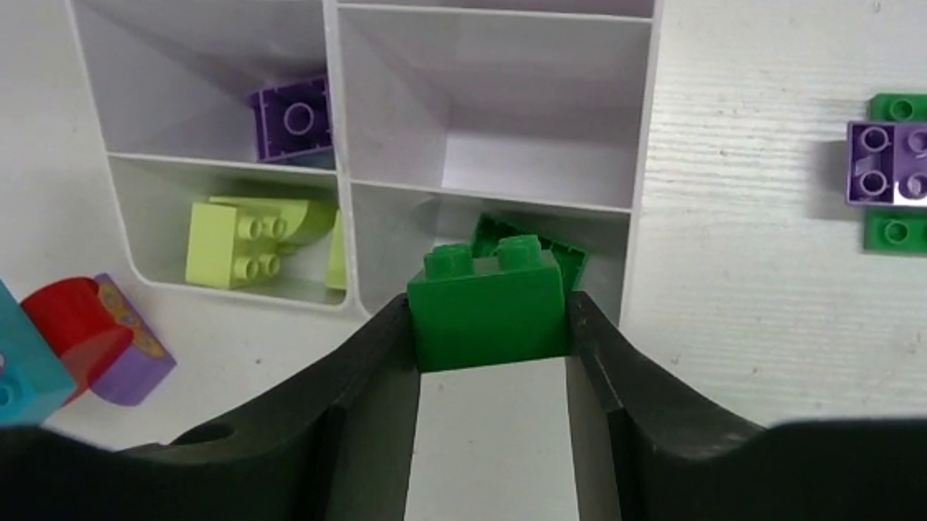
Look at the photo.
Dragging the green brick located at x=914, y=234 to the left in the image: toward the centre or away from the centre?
toward the centre

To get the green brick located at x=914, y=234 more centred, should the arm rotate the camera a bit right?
yes

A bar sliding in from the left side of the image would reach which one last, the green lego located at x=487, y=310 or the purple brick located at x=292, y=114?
the green lego

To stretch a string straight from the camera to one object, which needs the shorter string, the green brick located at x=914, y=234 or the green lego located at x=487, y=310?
the green lego

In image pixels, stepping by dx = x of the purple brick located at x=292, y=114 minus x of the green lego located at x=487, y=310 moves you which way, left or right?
left

